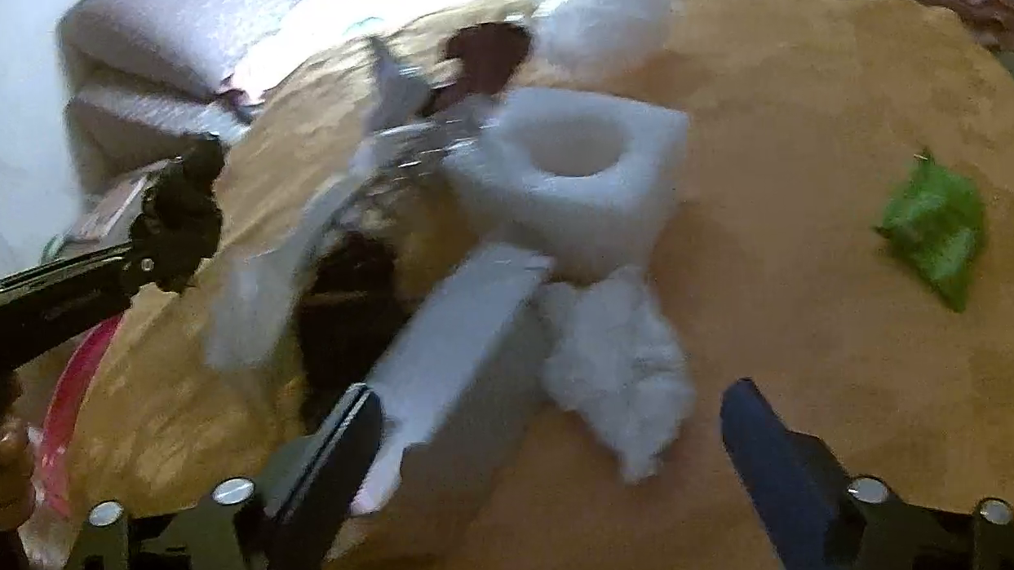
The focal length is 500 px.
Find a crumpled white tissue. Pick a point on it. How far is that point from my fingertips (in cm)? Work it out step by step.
Where the fingertips would meet: pixel (556, 398), depth: about 12.9 cm
Crumpled white tissue: pixel (622, 377), depth: about 14.4 cm
Forward = object depth - fingertip depth = 14.4 - 12.9 = 1.5 cm
Right of the fingertips: about 1.9 cm
Down from the fingertips: about -0.2 cm
Distance = sqrt(forward^2 + right^2 + down^2) = sqrt(1.5^2 + 1.9^2 + (-0.2)^2) = 2.4 cm
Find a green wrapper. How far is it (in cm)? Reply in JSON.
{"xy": [932, 220], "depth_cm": 15.5}
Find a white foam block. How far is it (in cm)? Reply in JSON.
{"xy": [580, 182], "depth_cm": 16.6}
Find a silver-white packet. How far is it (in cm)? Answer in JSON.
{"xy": [458, 368], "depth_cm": 13.8}
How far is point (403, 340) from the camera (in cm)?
14.8
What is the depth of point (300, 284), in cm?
14.6
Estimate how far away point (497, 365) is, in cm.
14.2
